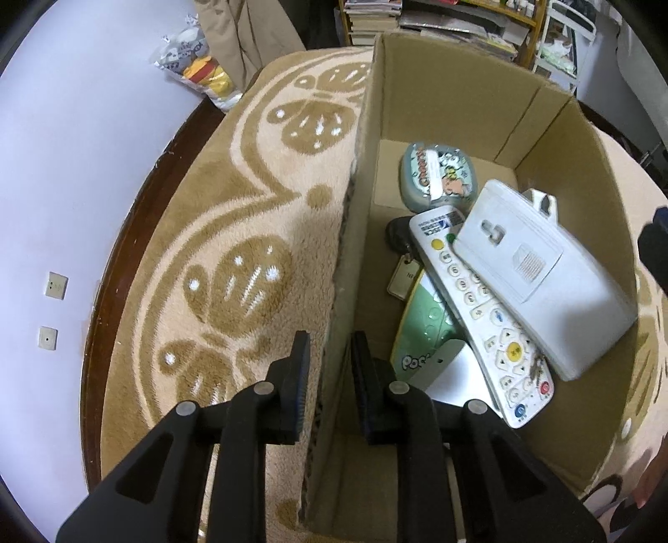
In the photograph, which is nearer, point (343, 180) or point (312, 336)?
point (312, 336)

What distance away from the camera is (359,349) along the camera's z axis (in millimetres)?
102

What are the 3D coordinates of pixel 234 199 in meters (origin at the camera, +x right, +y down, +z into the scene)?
(-0.093, -0.071, 0.232)

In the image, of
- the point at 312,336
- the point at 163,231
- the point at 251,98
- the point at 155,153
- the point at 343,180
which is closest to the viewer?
the point at 312,336

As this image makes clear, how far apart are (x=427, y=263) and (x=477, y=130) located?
12.2 cm

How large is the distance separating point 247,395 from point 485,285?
5.06 inches

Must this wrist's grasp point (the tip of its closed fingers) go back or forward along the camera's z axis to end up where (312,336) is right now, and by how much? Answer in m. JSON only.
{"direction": "forward", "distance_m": 0.047}

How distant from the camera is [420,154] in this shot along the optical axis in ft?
0.531

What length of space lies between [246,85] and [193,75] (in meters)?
0.208

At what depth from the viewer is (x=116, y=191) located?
661 millimetres

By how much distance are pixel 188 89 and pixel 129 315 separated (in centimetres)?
100.0

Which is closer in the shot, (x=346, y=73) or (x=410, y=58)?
(x=410, y=58)

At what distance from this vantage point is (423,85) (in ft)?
0.430

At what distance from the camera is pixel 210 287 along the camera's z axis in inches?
8.24

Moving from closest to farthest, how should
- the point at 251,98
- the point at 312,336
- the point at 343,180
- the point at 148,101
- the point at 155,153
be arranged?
1. the point at 312,336
2. the point at 343,180
3. the point at 251,98
4. the point at 148,101
5. the point at 155,153

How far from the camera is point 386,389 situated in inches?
3.08

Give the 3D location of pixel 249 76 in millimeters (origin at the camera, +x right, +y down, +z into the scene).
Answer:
(-295, -711, 702)

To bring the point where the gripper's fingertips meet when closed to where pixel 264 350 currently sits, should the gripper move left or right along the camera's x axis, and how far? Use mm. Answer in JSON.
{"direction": "left", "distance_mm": 49}

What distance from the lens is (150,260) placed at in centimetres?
23.6

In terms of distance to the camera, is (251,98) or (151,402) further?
(251,98)

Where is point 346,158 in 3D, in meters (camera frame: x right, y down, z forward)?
(0.015, -0.103, 0.219)

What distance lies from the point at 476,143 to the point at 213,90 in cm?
97.1

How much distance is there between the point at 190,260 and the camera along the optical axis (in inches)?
8.76

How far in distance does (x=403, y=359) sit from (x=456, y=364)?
0.121 ft

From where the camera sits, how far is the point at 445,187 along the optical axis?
15.4 centimetres

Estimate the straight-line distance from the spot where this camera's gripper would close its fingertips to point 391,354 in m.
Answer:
0.046

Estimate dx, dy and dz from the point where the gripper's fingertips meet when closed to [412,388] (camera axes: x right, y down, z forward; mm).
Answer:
(28, 4, -54)
